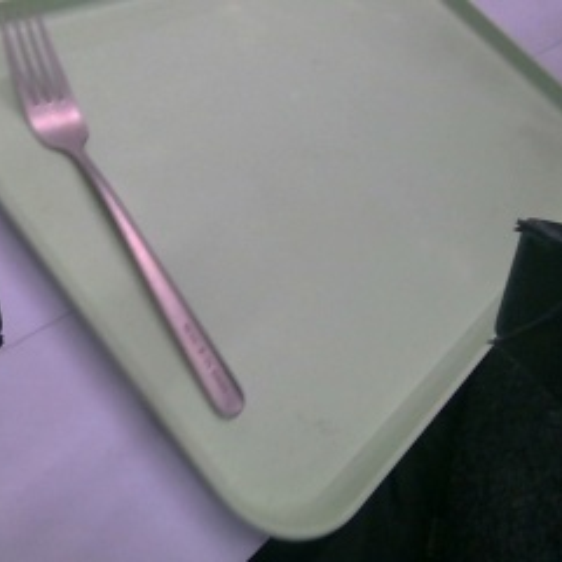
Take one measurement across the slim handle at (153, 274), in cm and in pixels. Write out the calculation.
True span ≈ 12.8 cm
Edge pixels: (82, 151), (235, 413)
Span in pixels = √((235 - 82)² + (413 - 151)²) = 303 px
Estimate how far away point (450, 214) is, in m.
0.27
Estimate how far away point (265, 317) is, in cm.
21.0
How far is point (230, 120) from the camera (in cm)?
25.9
